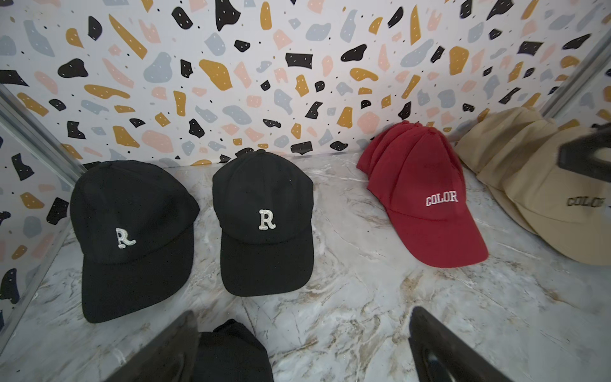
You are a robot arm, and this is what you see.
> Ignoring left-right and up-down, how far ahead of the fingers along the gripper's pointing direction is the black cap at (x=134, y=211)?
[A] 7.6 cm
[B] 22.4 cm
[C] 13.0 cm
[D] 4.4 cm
B
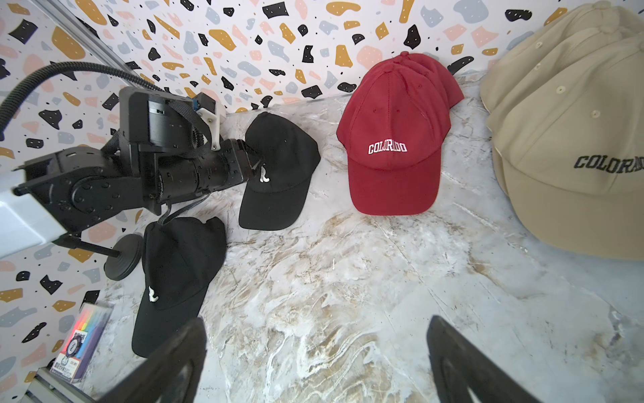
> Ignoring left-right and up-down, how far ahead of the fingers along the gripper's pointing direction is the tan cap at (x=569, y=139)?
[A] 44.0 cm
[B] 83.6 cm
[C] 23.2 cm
C
